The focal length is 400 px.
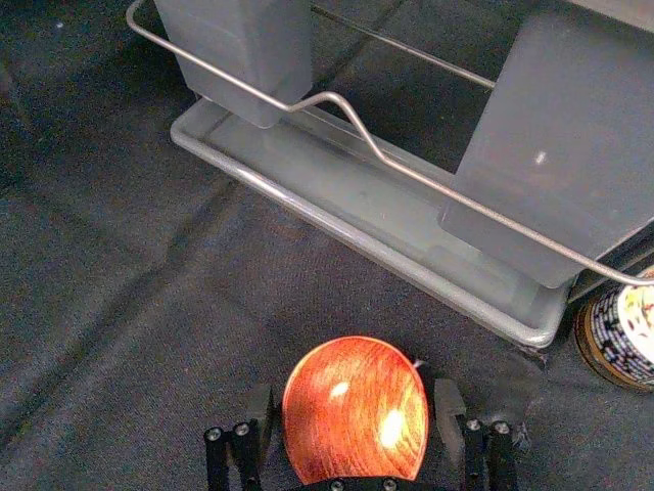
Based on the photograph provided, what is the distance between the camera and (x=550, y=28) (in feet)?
0.30

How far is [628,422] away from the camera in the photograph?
0.618 feet

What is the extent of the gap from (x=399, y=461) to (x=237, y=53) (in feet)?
0.59

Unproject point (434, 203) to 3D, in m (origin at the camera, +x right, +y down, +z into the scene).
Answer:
(0.062, -0.025, 0.229)

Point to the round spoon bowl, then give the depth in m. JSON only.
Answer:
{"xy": [355, 408], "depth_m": 0.174}

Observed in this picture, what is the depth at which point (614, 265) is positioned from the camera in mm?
159

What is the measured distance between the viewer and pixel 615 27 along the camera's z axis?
0.09m

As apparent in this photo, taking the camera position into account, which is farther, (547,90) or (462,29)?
(462,29)

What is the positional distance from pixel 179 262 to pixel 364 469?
0.14 metres

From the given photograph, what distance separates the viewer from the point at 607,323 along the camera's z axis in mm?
173

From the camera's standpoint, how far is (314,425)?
17.2 cm

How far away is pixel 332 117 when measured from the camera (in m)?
0.25

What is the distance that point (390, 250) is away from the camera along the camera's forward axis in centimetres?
20.5

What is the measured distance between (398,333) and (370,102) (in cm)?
16.1

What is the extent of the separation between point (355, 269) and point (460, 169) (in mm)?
89

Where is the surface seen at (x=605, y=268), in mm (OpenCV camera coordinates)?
(92, 7, 131)

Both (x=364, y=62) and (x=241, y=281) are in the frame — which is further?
(x=364, y=62)

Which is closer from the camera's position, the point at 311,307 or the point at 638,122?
the point at 638,122
